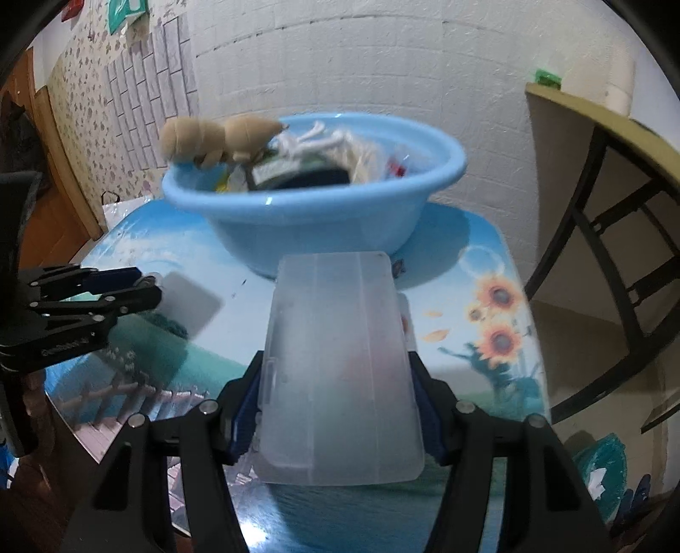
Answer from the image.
Operator: Estimate the distance from the camera to the surface at (535, 373). (in meters)
Robot: Roughly 0.138 meters.
Operator: distance between the surface at (449, 417) and the surface at (535, 373)? (in meters)
Robot: Roughly 0.127 meters.
Operator: I want to know how far the surface at (250, 389) is from the camera. (in meters)
Robot: Roughly 0.088 meters.
Operator: Pick the farther one: the surface at (148, 159) or the surface at (449, 417).
Robot: The surface at (148, 159).
Operator: Which one's nearer, the surface at (294, 258) or the surface at (229, 130)?
Robot: The surface at (294, 258).
Operator: What's the straight distance from the surface at (229, 130) over to the surface at (436, 430)? (in meters)
Robot: Roughly 0.254 meters.
Operator: Report the depth value at the surface at (436, 430). (in meters)
Robot: Roughly 0.069 meters.
